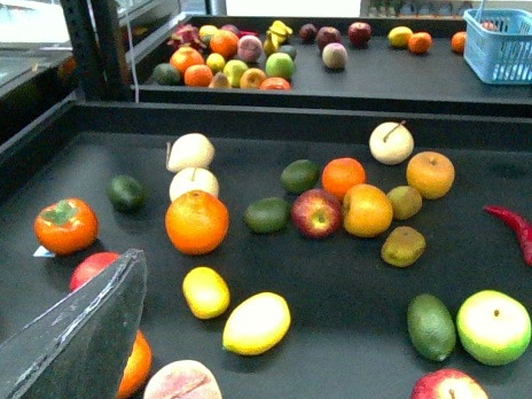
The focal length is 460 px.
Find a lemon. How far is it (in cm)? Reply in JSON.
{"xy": [256, 323], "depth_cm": 55.2}
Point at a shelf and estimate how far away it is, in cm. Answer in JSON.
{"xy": [337, 287], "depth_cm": 67.4}
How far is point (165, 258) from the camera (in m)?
0.724
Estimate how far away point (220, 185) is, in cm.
92.0
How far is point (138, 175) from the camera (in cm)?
93.1
